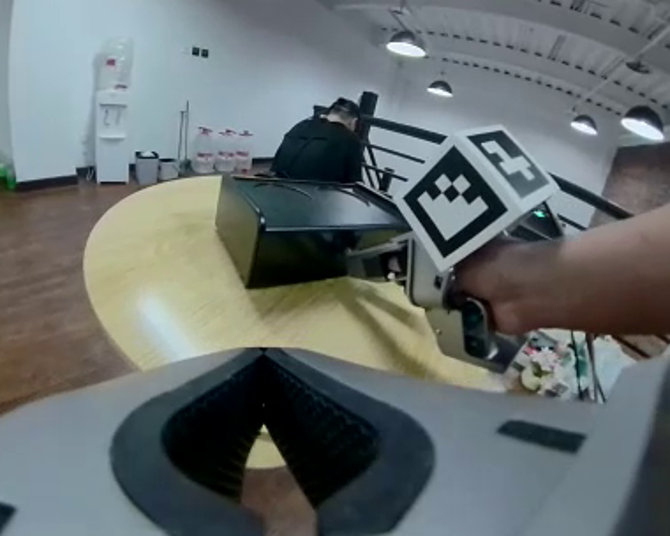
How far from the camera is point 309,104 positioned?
11.843ft

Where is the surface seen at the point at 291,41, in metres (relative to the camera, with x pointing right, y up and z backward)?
(-0.409, 2.995, -2.753)

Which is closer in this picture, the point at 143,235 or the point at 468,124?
the point at 143,235

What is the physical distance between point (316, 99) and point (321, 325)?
4.339 meters

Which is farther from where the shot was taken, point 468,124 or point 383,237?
point 468,124

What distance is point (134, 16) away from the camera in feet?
4.022

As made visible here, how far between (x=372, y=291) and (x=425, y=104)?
6419 millimetres

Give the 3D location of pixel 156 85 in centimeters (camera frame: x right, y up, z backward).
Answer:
(-164.4, 173.6, -177.0)

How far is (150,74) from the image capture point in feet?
5.475

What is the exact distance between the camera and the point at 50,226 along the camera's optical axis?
1.056 m

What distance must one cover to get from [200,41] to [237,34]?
50.7 cm

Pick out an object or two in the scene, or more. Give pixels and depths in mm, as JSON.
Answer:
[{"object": "box", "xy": [300, 228], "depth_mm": 254}]

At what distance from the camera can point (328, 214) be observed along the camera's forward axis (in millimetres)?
306

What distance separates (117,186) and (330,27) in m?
3.809

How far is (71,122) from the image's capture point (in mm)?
1261

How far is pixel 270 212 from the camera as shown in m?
0.259

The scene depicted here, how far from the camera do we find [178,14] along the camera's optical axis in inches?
59.95
